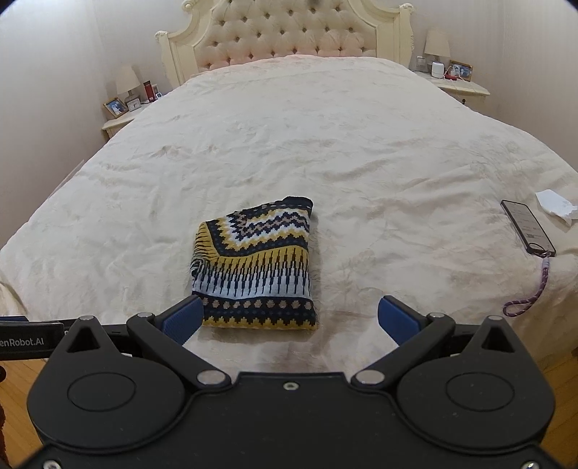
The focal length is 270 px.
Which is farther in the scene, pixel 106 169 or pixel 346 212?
pixel 106 169

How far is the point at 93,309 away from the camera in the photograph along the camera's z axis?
0.431 metres

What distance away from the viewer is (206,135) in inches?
35.25

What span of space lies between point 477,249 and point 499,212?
143mm

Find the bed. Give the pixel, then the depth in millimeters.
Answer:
(325,144), 745 millimeters

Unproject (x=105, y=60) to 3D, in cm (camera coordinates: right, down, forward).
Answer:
(-142.9, -136.6, 137.6)

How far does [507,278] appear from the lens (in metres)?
0.355

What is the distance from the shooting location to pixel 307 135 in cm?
79.9

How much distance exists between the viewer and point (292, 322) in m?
0.361

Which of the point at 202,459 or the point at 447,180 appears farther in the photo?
the point at 447,180

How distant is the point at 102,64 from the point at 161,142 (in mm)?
1421

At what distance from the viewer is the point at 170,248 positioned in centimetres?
52.0

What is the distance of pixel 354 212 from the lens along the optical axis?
1.789 ft

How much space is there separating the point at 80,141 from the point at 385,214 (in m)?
1.987

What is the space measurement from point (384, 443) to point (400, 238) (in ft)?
1.590

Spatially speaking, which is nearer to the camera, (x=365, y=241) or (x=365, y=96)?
(x=365, y=241)

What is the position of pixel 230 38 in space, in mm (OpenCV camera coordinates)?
(-419, -1387, 1476)

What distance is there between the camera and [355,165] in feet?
2.141
